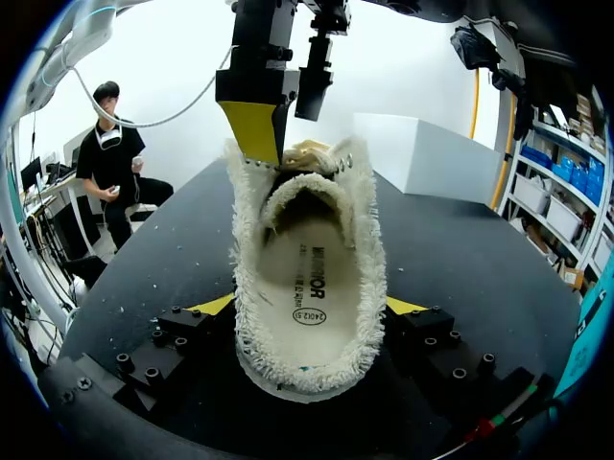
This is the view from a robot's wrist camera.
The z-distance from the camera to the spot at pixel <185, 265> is 15 centimetres.
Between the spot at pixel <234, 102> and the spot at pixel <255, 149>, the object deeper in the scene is the spot at pixel <255, 149>.
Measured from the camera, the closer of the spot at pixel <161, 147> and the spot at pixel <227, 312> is the spot at pixel <227, 312>.
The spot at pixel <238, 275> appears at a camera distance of 9 centimetres.
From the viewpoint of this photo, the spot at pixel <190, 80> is 104 centimetres away.
